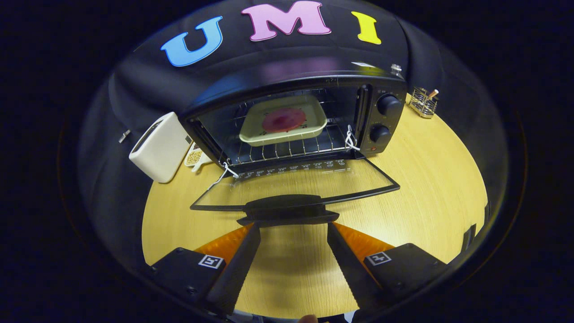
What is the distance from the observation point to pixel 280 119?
0.919ft

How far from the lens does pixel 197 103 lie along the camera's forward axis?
0.522ft

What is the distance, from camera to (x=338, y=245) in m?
0.11

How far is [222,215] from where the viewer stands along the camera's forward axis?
0.829 feet

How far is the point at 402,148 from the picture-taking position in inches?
10.54

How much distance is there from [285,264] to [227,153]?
0.838 feet

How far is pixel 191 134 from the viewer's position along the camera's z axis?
7.77 inches

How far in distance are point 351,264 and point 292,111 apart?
0.31 m

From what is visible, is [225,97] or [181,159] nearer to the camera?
[225,97]

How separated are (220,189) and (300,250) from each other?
0.699 ft

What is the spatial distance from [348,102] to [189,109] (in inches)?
9.82

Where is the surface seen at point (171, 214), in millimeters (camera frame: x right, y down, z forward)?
(-319, 145, 275)

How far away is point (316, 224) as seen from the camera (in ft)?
0.70

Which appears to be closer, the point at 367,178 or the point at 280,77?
the point at 280,77

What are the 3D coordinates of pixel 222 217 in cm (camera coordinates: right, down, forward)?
(-13.5, 11.3, 25.0)

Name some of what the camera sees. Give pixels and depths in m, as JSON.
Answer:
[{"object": "toaster oven", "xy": [296, 116], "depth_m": 0.275}, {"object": "door handle", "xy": [287, 207], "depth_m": 0.168}]

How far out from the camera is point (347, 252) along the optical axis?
0.09 meters

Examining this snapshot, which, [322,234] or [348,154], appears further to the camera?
[348,154]
